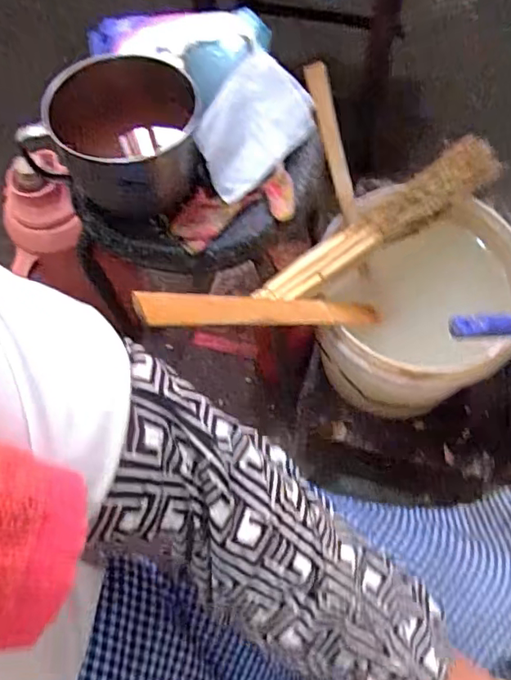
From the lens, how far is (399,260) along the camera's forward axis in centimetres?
66.4

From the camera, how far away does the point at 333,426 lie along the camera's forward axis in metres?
0.831

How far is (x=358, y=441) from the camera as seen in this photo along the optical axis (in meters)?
0.829

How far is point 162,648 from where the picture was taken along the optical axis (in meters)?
0.338

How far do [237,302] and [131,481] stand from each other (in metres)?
0.297

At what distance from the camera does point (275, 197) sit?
1.899ft

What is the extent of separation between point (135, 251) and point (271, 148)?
0.606ft

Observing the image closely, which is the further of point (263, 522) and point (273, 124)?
point (273, 124)

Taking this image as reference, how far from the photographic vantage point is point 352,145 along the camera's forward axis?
1.516 meters

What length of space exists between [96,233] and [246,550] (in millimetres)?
455

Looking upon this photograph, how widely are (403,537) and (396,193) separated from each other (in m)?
0.405

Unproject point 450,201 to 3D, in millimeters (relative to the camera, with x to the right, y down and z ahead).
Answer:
(234, -166, 665)

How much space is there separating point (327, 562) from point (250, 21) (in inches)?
24.06

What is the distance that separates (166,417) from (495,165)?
1.957 feet

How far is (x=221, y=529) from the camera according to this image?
0.259 meters

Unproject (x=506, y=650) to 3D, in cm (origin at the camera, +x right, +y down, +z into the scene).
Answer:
(18.6, 23.0, 39.8)

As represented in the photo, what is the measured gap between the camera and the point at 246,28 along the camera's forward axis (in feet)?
2.086

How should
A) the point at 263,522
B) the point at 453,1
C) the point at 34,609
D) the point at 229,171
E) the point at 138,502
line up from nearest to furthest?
the point at 34,609
the point at 138,502
the point at 263,522
the point at 229,171
the point at 453,1

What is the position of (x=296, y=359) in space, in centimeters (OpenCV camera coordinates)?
(6.4, 3.1, 86.2)

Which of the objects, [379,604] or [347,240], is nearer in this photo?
[379,604]

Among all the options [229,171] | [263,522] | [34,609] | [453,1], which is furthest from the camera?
[453,1]

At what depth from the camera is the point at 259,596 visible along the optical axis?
0.896ft

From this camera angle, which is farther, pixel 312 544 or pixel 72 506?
pixel 312 544
